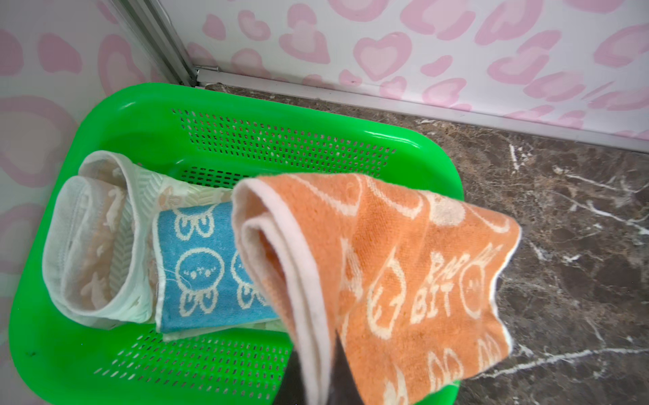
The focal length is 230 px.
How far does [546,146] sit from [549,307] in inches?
8.90

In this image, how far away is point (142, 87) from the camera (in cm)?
22.5

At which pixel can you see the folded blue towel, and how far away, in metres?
(203, 267), 0.249 metres

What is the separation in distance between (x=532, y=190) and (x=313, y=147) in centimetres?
34.2

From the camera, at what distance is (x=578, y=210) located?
13.39 inches

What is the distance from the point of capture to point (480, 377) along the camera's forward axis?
0.942 ft

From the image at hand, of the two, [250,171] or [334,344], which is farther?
[250,171]

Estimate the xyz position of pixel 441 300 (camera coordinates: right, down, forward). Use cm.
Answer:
(9.8, 7.3, 17.8)

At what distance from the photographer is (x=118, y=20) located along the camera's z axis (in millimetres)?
255

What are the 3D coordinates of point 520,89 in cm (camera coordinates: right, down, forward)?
(29.7, -15.2, 32.8)

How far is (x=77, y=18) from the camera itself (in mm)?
216

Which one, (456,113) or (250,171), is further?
(456,113)

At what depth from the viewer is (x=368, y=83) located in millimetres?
350

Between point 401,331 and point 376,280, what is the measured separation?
44 mm

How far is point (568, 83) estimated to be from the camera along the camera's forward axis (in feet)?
1.01

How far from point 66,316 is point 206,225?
0.442 ft

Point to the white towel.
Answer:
(101, 238)

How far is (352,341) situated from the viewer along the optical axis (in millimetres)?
142

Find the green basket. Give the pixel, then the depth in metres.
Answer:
[281,115], 0.230 metres

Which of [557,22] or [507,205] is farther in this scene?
[507,205]
